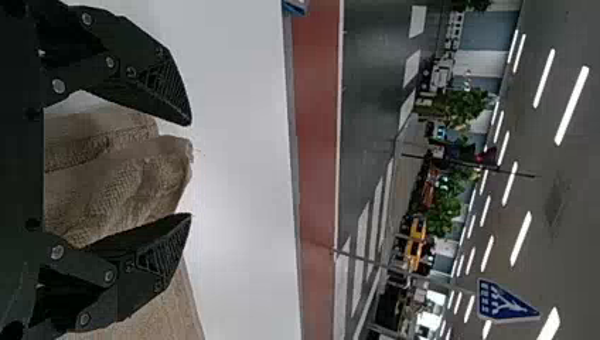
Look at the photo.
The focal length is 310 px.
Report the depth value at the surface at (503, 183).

8.84 m

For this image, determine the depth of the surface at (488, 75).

12.94 m

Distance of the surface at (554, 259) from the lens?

4.39 m

